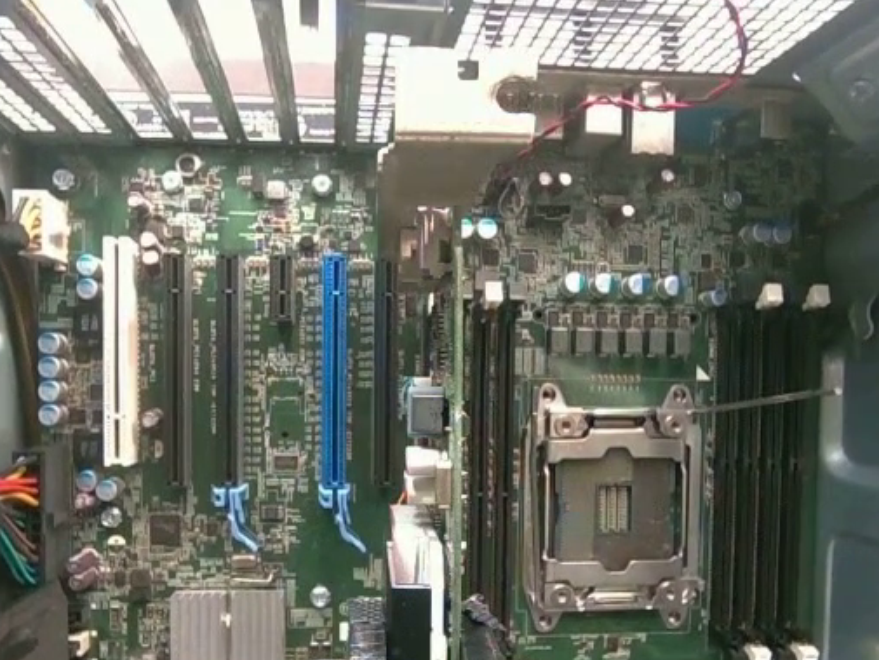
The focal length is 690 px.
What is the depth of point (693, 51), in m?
0.228
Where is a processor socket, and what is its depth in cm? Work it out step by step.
Location: (610, 507)
Edges: (610, 410), (610, 610)
Span in pixels = 610 - 410 = 200 px
Physical span ≈ 8.3 cm
Depth = focal length * physical span / span in pixels = 690 * 8.3 / 200 = 28.6 cm
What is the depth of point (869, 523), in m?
0.266
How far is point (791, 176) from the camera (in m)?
0.287
